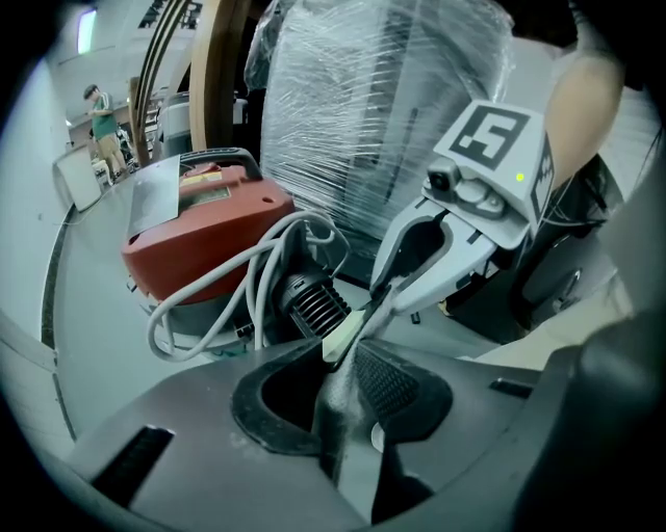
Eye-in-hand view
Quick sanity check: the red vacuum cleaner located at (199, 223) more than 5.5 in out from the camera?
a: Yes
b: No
b
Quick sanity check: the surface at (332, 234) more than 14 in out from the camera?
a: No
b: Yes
a
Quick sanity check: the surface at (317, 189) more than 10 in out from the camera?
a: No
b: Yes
b
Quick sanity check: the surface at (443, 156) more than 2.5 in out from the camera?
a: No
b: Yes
b
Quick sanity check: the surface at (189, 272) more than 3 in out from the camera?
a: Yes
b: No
a
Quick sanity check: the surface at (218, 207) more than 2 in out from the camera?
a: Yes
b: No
a
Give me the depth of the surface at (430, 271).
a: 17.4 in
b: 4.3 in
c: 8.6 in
b
